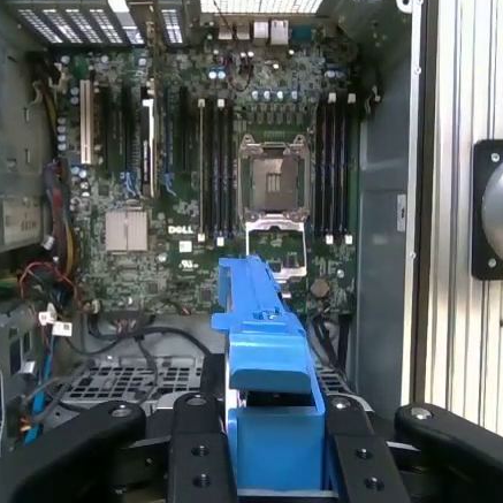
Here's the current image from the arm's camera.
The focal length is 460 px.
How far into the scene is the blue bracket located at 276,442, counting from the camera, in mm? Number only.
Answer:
105
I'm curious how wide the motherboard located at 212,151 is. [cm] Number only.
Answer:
30.8
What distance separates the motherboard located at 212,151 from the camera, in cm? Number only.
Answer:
48.8
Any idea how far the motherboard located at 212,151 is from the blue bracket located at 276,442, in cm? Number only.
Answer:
40.7
